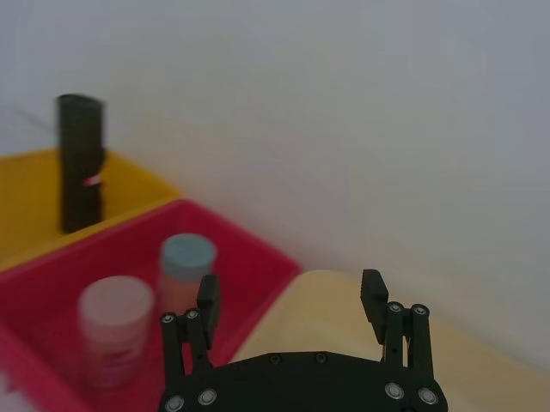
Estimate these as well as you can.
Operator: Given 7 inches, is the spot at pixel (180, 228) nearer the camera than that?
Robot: No.
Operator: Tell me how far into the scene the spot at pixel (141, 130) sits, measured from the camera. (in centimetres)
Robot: 44.8 centimetres from the camera.
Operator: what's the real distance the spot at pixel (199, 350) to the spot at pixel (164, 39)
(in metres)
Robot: Around 0.383 metres.
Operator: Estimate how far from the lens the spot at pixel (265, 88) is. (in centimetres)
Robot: The camera is 37.3 centimetres from the spot at pixel (265, 88).
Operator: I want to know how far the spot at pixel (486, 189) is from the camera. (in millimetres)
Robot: Approximately 325 millimetres.
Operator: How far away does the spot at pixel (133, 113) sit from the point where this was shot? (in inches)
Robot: Somewhere near 17.5 inches.
